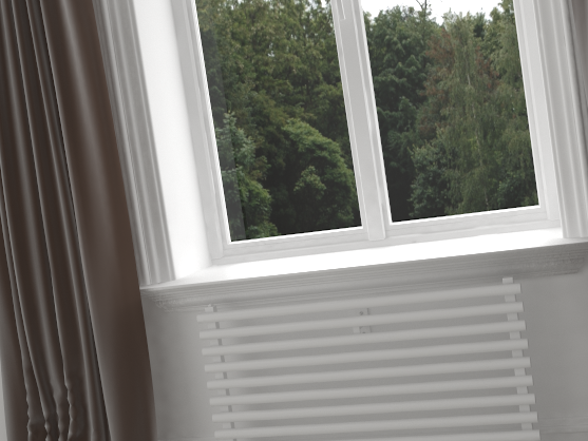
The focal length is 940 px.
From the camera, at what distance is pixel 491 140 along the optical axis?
9.15 ft

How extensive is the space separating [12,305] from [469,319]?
134 centimetres

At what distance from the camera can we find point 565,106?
2386 mm

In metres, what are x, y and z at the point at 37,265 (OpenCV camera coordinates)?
(-0.74, 0.13, 2.71)

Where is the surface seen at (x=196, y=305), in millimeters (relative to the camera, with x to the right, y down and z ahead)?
(-280, 245, 2706)

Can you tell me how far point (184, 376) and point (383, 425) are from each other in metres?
0.63

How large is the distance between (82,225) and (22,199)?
0.22 meters

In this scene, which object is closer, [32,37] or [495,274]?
[495,274]

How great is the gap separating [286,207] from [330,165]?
0.66 ft

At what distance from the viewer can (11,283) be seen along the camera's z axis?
2.76 meters

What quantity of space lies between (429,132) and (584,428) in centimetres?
97

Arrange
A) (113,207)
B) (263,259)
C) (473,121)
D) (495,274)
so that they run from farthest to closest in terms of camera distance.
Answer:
(263,259) → (473,121) → (113,207) → (495,274)

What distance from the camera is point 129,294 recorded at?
2639mm

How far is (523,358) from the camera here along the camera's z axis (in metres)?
2.37

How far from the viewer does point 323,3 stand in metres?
2.89

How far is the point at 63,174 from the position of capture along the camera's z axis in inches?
104

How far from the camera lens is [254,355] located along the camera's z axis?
2693 millimetres

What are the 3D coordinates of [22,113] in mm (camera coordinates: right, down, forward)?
(-776, -307, 2678)

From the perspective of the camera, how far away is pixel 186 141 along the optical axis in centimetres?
297

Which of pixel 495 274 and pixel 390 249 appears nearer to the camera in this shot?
pixel 495 274

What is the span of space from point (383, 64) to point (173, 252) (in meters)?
0.86

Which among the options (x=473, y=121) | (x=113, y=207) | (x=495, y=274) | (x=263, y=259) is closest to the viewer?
(x=495, y=274)

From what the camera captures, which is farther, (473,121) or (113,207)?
(473,121)
